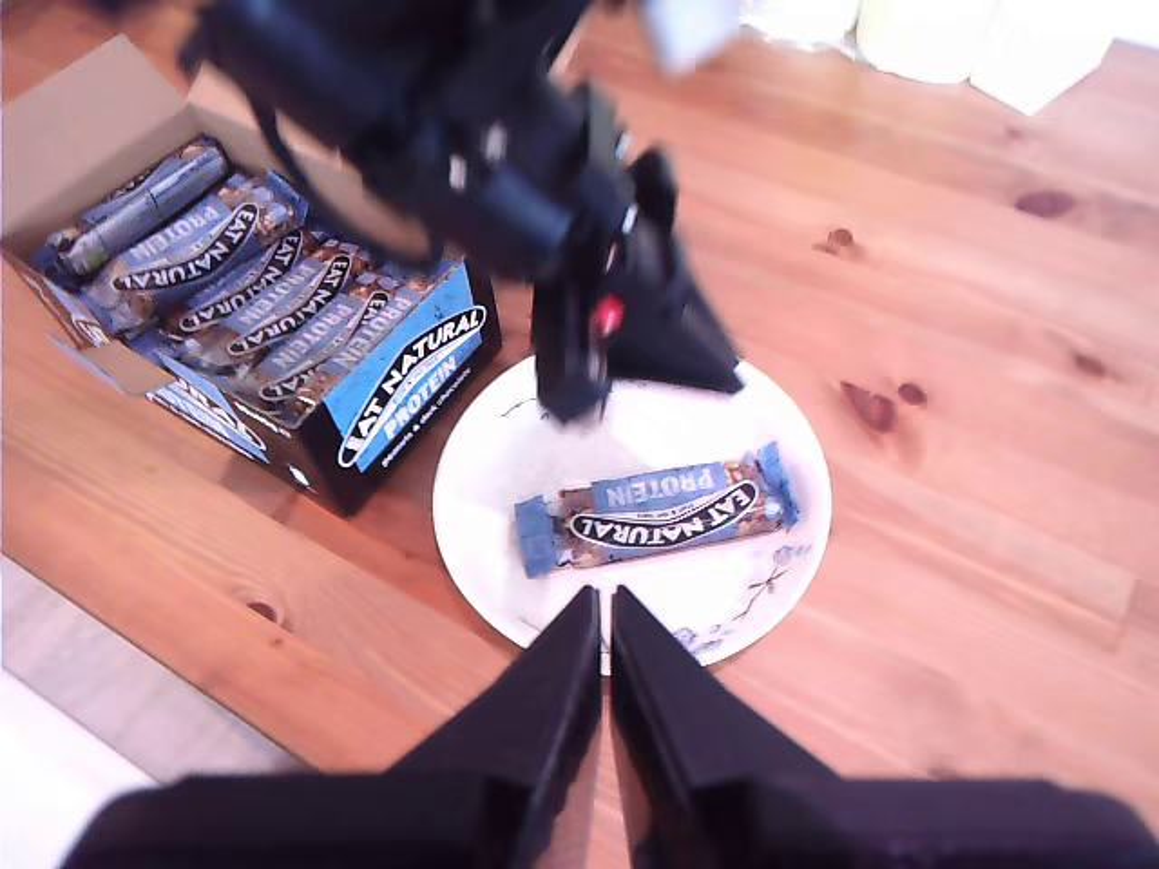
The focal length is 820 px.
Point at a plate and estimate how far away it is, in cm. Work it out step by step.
Location: (707, 591)
Opposite edges: (433, 513), (830, 520)
Size in pixels = sqrt((830 - 433)**2 + (520 - 513)**2) = 397 px
Actual size ~ 19.1 cm
Depth = focal length * actual size / size in pixels = 820 * 19.1 / 397 = 39.5 cm
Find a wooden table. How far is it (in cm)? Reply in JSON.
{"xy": [1016, 326], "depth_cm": 49.3}
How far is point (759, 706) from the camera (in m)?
0.376
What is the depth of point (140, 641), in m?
0.405
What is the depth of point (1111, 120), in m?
0.595
